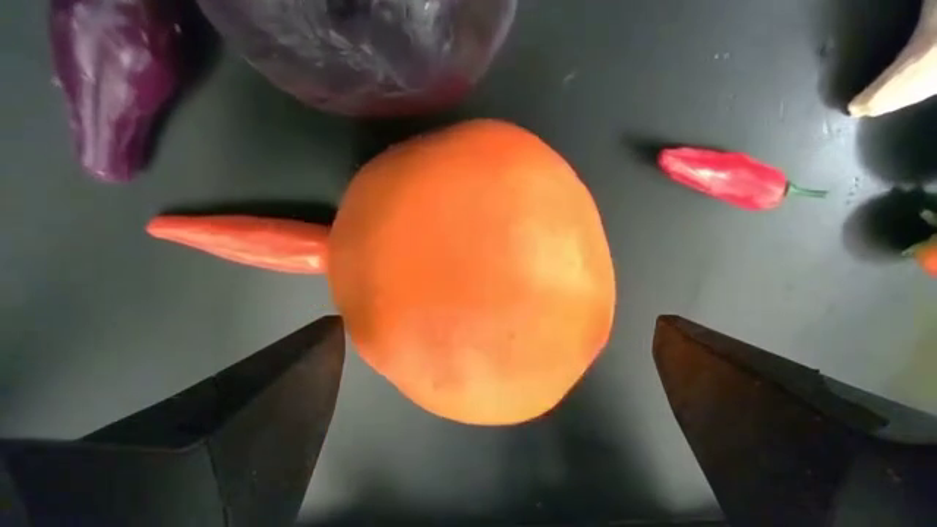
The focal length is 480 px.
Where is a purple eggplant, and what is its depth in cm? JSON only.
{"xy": [116, 85], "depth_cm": 10.3}
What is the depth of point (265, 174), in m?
0.140
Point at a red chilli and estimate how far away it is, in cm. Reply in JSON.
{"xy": [726, 173], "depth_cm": 15.2}
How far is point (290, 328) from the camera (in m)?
0.161
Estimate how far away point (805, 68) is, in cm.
15.7
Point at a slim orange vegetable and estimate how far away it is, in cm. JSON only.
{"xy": [234, 242], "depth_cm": 13.1}
